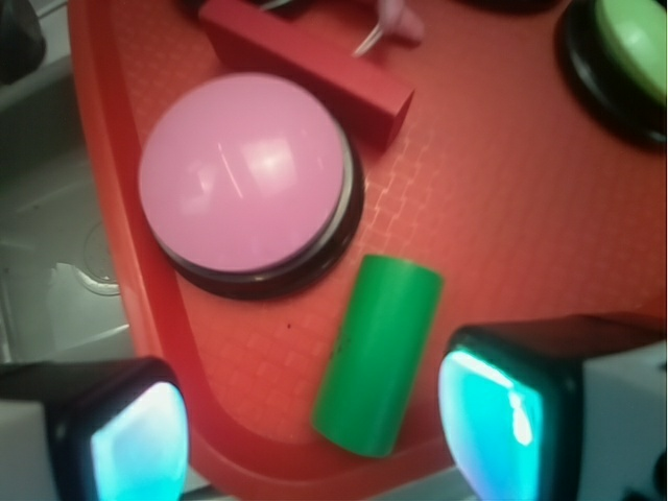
[request] What is the Euclidean distance between the pink button near (x=242, y=170) and the red block near (x=303, y=62)? In meters, please. Tell me briefly.
[reply] Around 0.049 m.
[request] Please check if the small green cylinder's width goes beyond 0.046 m.
[reply] Nope
[request] Looking at the pink button near (x=242, y=170), how wide is it? In meters, please. Tell me briefly.
[reply] Maybe 0.069 m.
[request] Depth of the green button near (x=636, y=31) from the viewer? In meters, please. Answer in a sentence.
[reply] Its depth is about 0.116 m.
